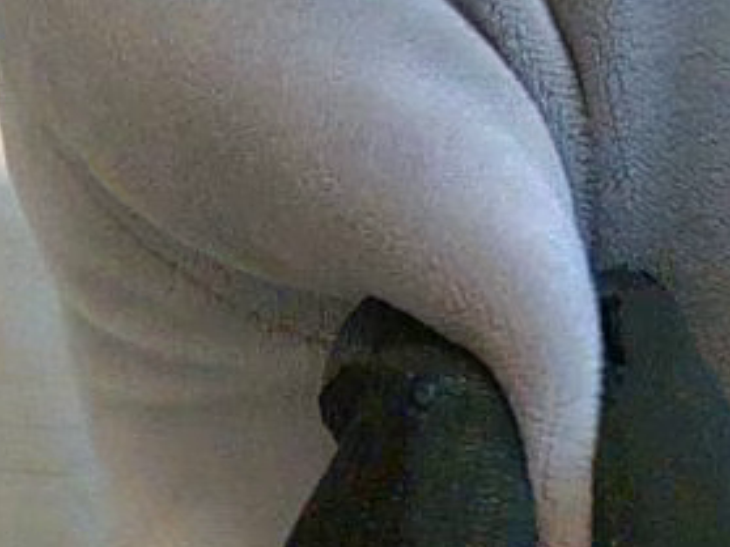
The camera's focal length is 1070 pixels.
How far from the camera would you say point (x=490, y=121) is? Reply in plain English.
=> The depth is 8.4 cm.
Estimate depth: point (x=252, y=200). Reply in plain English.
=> Around 8.9 cm.
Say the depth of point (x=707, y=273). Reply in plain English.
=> The camera is 9.4 cm from point (x=707, y=273).
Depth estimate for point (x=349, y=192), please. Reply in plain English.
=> Looks like 8.2 cm.
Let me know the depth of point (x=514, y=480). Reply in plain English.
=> That's 6.6 cm.
